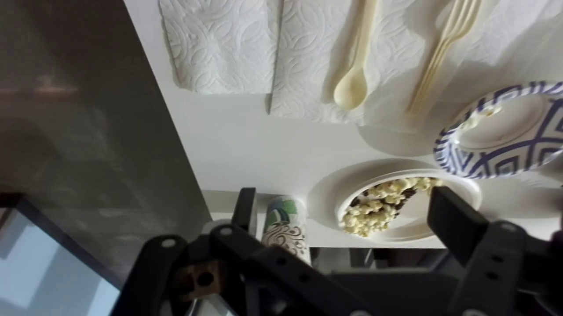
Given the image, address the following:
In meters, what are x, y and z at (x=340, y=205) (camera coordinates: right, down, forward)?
(0.087, 0.070, 0.501)

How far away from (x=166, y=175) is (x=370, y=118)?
1.581m

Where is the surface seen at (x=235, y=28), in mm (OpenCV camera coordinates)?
(-45, -121, 296)

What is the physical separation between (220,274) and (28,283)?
242.8 cm

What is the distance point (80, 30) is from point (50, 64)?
0.749ft

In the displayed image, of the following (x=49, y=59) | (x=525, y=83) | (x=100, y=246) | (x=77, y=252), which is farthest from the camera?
(x=100, y=246)

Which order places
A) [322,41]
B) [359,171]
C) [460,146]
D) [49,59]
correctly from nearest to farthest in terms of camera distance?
[322,41]
[460,146]
[359,171]
[49,59]

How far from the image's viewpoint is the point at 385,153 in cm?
43.2

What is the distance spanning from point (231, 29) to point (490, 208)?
1.642ft

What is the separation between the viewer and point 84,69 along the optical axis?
4.150 feet

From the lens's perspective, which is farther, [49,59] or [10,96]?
[10,96]

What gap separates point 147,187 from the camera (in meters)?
1.858

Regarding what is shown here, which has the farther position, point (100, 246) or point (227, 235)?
point (100, 246)

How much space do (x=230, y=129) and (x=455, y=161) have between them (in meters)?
0.285

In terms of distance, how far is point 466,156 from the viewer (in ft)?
1.372

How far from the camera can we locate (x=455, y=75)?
332mm

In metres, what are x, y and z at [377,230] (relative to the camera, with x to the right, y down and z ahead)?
(0.162, 0.121, 0.560)

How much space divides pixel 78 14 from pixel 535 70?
129.8 cm

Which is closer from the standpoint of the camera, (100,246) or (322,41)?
(322,41)

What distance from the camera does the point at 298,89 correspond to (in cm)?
34.7

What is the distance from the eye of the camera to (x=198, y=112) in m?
0.380

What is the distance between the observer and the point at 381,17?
28.6 centimetres

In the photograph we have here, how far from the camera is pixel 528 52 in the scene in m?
0.311
